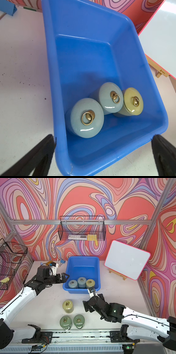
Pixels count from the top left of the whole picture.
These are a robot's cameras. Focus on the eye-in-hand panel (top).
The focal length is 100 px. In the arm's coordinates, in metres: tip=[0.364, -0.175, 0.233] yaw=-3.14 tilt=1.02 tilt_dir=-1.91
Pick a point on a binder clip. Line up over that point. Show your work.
Binder clip: pixel (2, 5)
Going straight down, the gripper lands at: (62, 138)
Error right in the image ≈ -0.218 m
Error up in the image ≈ 0.316 m
Image right, in the arm's axes = (cos(yaw), sin(yaw)) = (cos(-3.14), sin(-3.14)) = (-1.000, -0.002)
Image up, in the arm's axes = (-sin(yaw), cos(yaw)) = (0.002, -1.000)
Move = error right * image right + error up * image up = -0.218 * (-1.000, -0.002) + 0.316 * (0.002, -1.000) = (0.219, -0.316) m
New position = tip + move = (0.364, -0.175) + (0.219, -0.316) = (0.583, -0.491) m
Distance to move = sqrt(0.219^2 + (-0.316)^2) = 0.384 m
Lined up before moving (within 0.02 m)? 0.384 >= 0.02, so no
